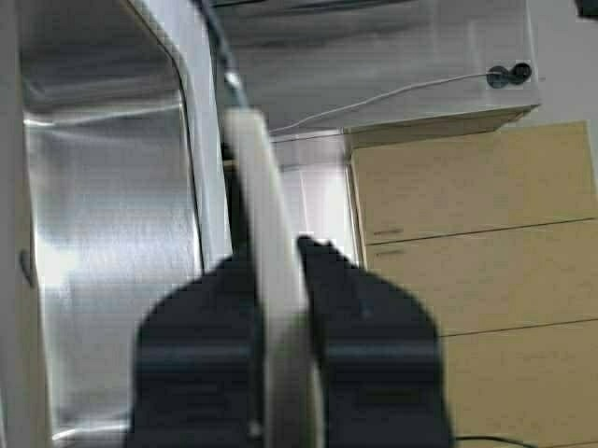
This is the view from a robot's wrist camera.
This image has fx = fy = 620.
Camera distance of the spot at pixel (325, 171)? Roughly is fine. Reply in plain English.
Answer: The z-distance from the camera to the spot at pixel (325, 171) is 2.1 m.
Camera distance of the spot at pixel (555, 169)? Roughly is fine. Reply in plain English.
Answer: The spot at pixel (555, 169) sits 1.8 m from the camera.
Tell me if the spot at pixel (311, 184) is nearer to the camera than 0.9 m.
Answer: No
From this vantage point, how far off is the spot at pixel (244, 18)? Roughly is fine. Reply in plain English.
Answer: The distance from the camera to the spot at pixel (244, 18) is 1.9 m.
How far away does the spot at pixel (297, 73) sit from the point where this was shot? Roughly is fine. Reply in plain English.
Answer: The distance between the lens and the spot at pixel (297, 73) is 1.9 m.
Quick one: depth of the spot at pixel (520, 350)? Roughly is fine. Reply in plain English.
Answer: Seen from the camera, the spot at pixel (520, 350) lies at a depth of 1.8 m.
